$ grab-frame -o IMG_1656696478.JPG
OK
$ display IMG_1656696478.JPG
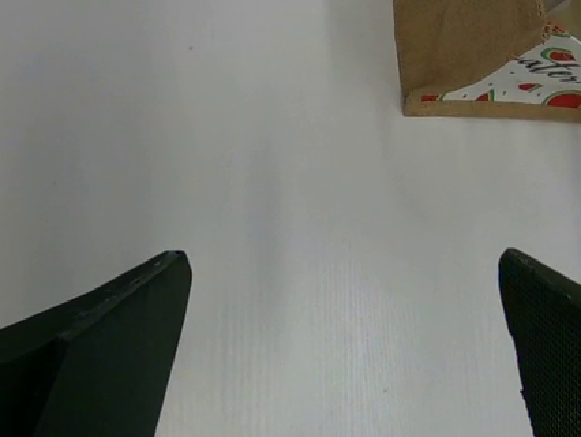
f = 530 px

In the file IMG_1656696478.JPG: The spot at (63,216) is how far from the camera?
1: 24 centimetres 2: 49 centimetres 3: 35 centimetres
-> 3
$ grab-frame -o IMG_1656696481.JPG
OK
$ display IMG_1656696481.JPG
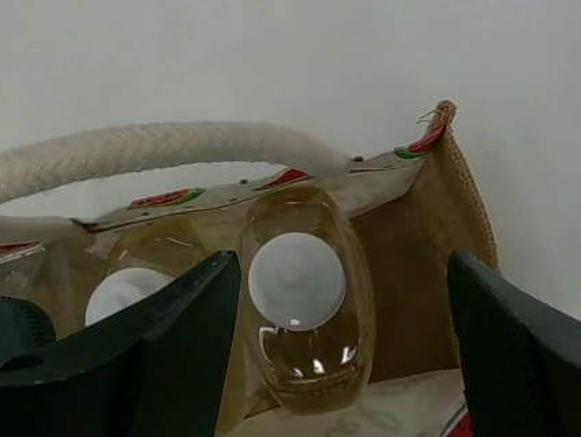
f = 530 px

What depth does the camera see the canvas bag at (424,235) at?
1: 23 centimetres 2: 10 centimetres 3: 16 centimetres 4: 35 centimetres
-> 4
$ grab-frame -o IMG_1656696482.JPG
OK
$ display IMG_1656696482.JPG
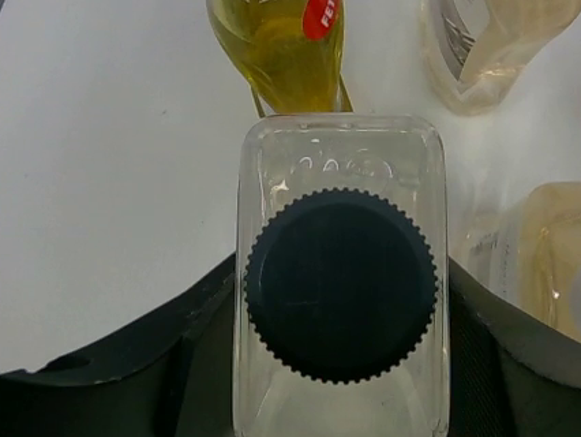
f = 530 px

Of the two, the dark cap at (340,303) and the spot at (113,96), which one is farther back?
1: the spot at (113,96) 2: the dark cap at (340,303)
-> 1
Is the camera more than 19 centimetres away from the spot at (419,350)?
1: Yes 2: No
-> 2
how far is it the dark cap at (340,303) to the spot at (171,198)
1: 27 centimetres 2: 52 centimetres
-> 1
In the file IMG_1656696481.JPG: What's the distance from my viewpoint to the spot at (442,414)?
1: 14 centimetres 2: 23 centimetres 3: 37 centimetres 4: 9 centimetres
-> 2
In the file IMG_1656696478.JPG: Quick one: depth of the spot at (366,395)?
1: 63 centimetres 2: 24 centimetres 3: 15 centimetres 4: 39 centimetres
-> 4
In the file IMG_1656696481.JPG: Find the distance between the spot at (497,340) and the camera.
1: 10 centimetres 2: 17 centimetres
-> 1
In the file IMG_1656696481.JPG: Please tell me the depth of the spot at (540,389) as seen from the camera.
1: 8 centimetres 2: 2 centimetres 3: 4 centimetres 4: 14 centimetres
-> 1
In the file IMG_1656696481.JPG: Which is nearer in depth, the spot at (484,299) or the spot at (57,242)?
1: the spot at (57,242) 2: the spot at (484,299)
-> 2
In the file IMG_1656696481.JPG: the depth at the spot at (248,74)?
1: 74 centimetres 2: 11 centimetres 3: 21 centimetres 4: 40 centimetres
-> 4
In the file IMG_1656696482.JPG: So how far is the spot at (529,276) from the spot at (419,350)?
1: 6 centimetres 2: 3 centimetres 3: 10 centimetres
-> 3
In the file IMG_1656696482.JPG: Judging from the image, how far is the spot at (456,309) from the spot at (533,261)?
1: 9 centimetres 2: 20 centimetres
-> 1
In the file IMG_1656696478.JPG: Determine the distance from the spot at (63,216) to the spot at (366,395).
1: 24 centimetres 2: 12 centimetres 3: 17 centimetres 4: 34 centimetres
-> 1
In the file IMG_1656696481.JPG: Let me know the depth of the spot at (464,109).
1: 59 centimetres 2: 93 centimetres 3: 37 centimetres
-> 3
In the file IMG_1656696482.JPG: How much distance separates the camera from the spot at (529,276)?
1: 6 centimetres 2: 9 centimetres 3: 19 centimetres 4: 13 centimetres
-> 3
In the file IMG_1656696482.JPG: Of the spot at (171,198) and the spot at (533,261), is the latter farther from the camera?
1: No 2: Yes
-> 1
